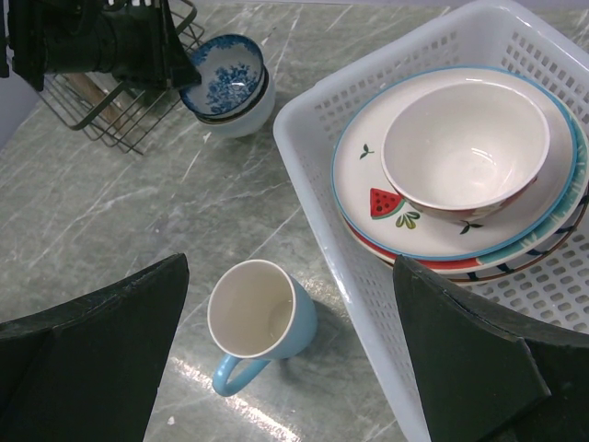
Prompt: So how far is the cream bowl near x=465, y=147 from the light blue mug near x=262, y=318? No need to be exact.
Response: Somewhere around 25 cm.

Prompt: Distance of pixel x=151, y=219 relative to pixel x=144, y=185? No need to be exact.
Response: About 7 cm, straight-line.

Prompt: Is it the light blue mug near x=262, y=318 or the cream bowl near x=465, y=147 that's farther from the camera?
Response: I think the light blue mug.

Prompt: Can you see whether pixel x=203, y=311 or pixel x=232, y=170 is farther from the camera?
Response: I'd go with pixel x=232, y=170.

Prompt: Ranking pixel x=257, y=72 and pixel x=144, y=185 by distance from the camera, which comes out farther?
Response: Pixel x=144, y=185, by depth.

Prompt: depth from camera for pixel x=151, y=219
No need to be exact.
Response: The camera is 53 cm from pixel x=151, y=219.

